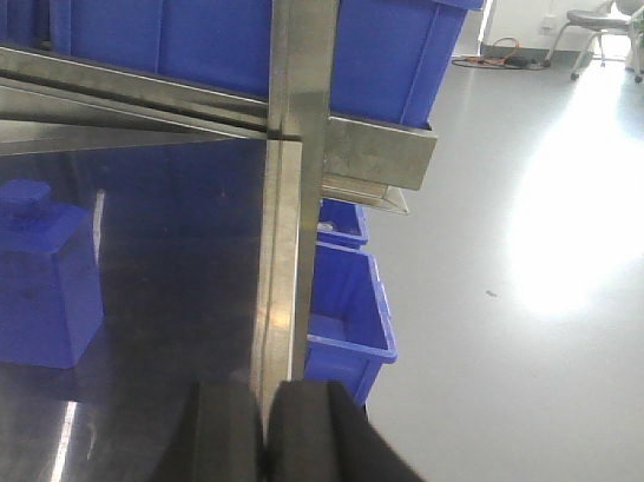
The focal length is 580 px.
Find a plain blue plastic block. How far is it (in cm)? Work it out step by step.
Position in the image: (28, 258)
Edge pixels: (19, 180), (43, 365)
Span in the image = sqrt((43 - 19)^2 + (365 - 180)^2) = 187 px
Actual span: about 9.5 cm
Distance from the camera = focal length * actual span / span in the image = 580 * 9.5 / 187 = 29.5 cm
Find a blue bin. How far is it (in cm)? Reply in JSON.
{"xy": [349, 312], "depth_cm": 133.6}
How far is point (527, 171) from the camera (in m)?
2.96
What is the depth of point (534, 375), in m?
1.57
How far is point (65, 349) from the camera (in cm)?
30.1
